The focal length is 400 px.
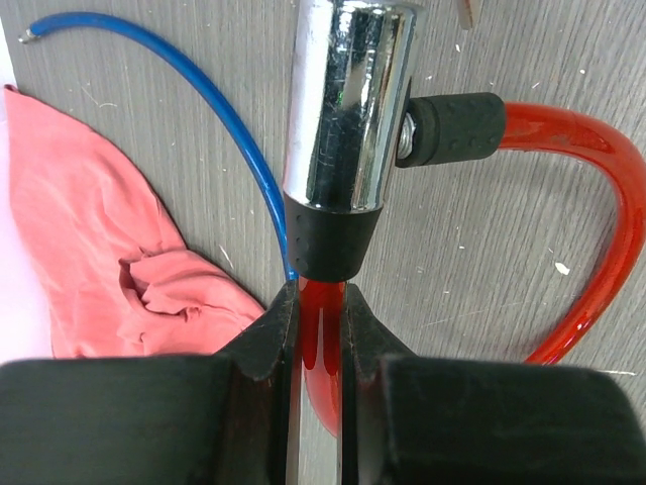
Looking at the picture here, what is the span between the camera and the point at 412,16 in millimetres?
67

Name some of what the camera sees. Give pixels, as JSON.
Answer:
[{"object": "red cable lock", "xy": [590, 141]}]

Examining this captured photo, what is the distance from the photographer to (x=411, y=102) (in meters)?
0.087

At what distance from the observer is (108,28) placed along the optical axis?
13.29 inches

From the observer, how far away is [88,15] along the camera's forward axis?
346 mm

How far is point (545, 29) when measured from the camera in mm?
191

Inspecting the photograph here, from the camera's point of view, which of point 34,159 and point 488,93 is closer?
point 488,93

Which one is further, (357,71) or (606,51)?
(606,51)

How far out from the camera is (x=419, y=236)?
0.864ft

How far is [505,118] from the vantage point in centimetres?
9.5

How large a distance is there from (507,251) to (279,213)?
0.165 m

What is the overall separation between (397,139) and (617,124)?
0.561ft

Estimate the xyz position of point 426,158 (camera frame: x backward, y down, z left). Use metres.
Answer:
(-0.092, -0.020, -0.024)

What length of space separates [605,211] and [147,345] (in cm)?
40.2

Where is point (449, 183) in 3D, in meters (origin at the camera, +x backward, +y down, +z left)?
(-0.241, -0.037, -0.077)

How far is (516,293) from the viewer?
0.243 meters

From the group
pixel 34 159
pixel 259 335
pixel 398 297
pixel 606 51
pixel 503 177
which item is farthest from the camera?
pixel 34 159

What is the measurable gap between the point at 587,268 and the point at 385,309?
0.439 ft
